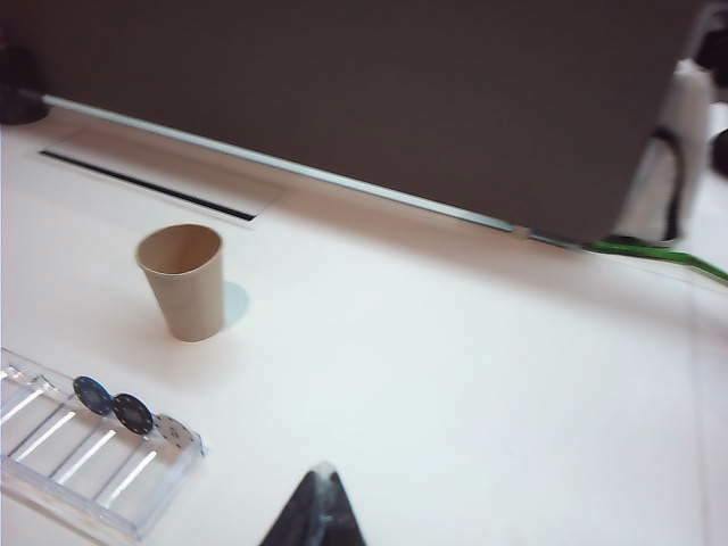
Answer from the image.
What's the physical length of the cup @ (x=180, y=256)? Use mm.
107 millimetres
